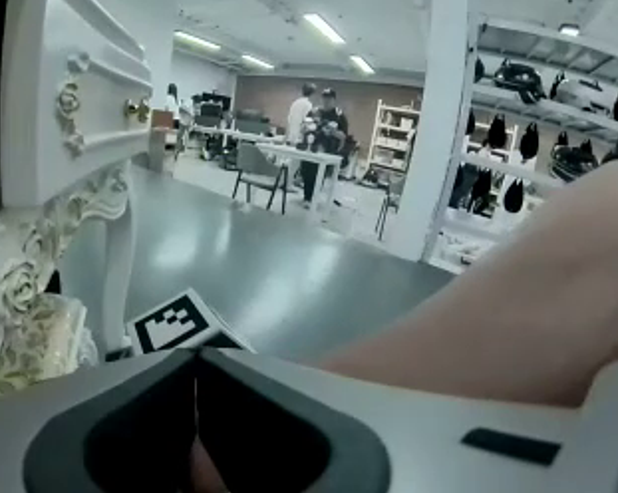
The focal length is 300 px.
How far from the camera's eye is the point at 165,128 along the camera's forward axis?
391.1 centimetres

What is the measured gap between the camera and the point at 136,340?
0.20 m

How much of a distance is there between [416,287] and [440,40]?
1.47 m

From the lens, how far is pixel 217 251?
1.62 meters

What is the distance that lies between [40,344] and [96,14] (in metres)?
0.31

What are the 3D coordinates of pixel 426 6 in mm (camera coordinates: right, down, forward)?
(1732, -2901, 3293)

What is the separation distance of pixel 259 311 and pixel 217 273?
32.3cm

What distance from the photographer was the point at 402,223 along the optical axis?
2.09 meters

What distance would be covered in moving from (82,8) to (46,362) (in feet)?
1.03

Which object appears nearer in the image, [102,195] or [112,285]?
[102,195]

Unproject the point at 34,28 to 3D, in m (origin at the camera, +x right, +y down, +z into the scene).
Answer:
(-0.115, -0.099, 0.074)

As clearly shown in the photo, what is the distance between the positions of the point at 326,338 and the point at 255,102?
555.2 cm

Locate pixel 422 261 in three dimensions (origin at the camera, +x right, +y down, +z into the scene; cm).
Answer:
(77.3, 10.8, 216.0)

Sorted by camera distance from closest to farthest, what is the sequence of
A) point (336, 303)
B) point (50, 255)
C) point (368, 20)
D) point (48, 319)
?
point (50, 255) → point (48, 319) → point (336, 303) → point (368, 20)

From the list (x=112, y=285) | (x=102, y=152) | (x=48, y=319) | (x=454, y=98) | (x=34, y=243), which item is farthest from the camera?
(x=454, y=98)

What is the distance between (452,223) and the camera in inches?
81.52

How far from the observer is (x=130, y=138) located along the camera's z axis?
0.913 ft

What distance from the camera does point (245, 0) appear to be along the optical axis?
3.67m

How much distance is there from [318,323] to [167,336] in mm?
1082

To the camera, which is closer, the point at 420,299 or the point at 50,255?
the point at 50,255

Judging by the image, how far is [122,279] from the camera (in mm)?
573

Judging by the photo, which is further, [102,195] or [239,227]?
[239,227]

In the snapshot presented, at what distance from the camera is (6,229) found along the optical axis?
10.6 cm
